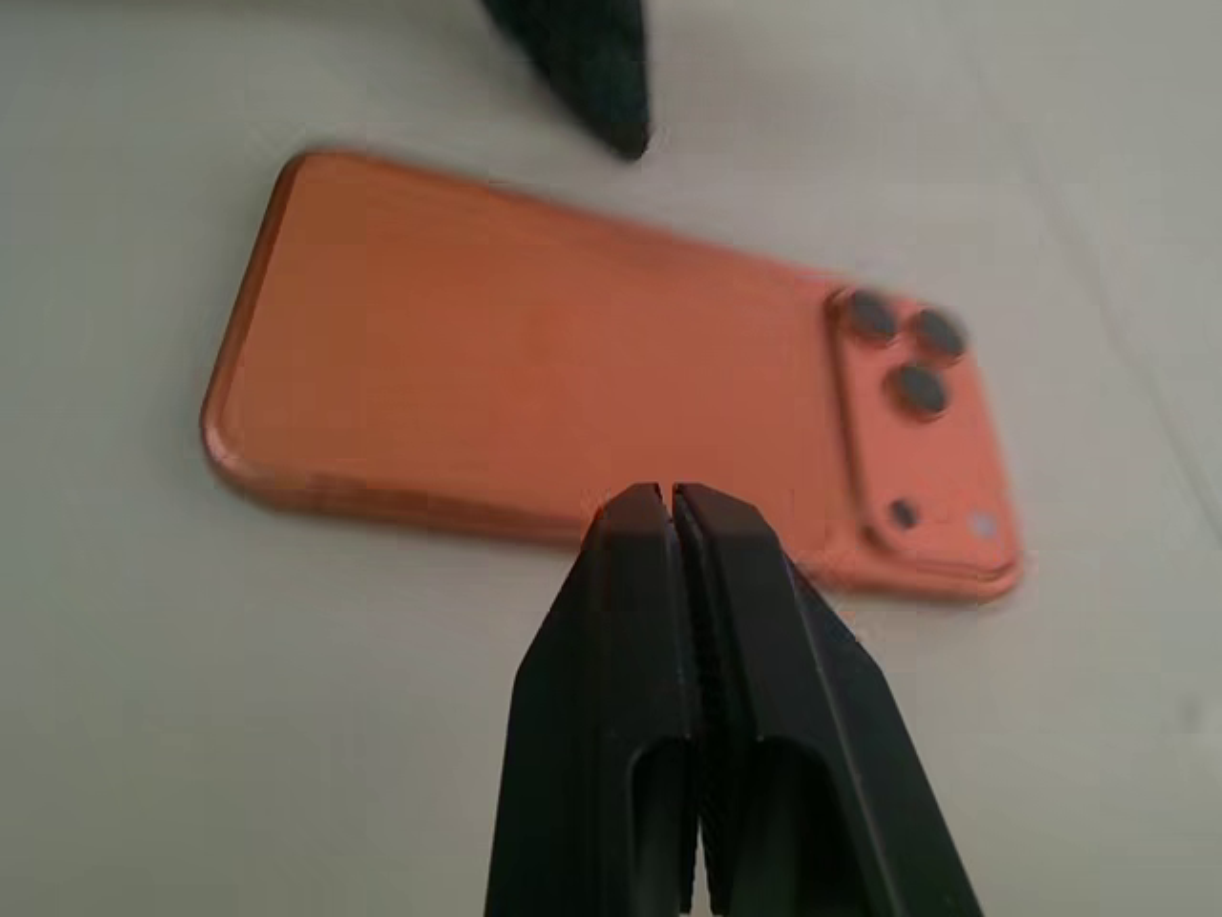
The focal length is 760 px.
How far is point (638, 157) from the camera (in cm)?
20.7
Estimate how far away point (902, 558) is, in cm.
16.3
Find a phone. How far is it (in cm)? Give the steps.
Location: (821, 386)
Edges: (231, 317), (991, 428)
Apparent size = √((991 - 231)² + (428 - 317)²) = 768 px
True size ≈ 17.5 cm
Depth = focal length × true size / apparent size = 760 × 17.5 / 768 = 17.3 cm
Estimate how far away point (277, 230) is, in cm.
15.1
